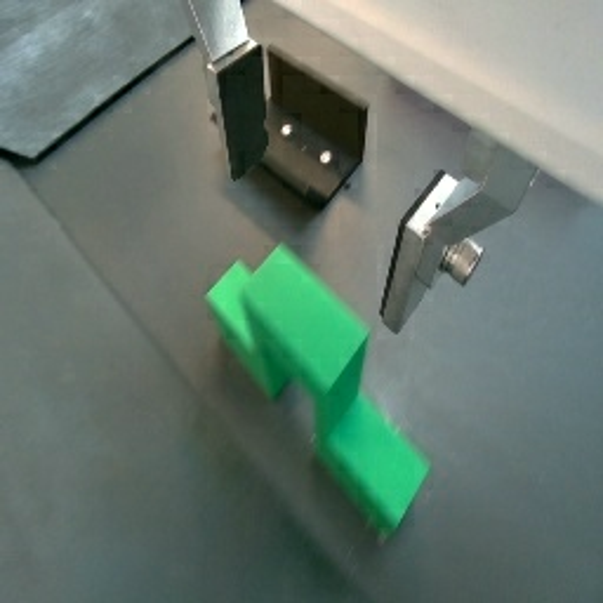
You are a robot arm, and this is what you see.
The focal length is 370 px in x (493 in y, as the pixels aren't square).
Depth to the surface at [375, 222], please. Give it in centimeters. 33.2 centimeters.
How far from the camera would you say the surface at [52, 111] is? Give it in centimeters. 39.6 centimeters.
the depth at the surface at [375, 382]? Give it in centimeters. 27.0 centimeters.
